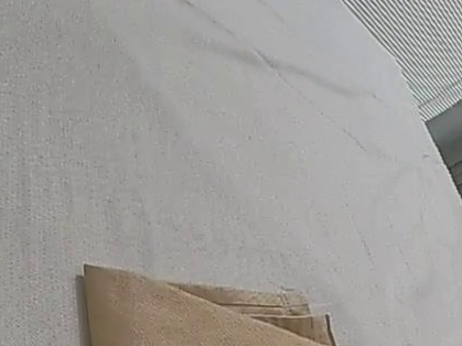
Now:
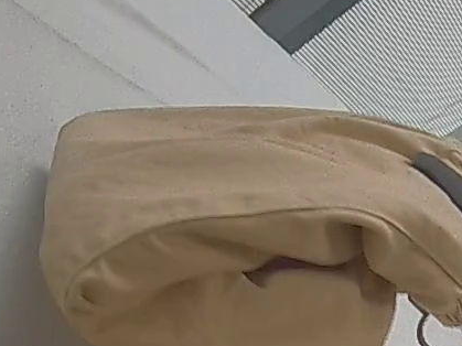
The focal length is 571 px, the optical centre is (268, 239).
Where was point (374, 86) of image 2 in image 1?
[410, 34]
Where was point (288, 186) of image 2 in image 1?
moved
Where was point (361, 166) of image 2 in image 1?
moved
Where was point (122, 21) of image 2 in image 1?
out of view
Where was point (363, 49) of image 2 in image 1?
out of view
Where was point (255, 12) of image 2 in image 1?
out of view
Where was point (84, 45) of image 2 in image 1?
out of view
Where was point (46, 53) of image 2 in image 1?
out of view
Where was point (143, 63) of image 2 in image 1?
out of view
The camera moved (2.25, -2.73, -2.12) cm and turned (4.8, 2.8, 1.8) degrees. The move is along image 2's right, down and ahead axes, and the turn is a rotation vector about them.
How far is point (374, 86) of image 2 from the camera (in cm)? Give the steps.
In image 1: (410, 34)
Lens distortion: too large to triangulate
Depth by eye: about 165.9 cm
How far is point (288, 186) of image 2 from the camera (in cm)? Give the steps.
In image 1: it moved, so can't triangulate
Depth by eye: about 22.0 cm
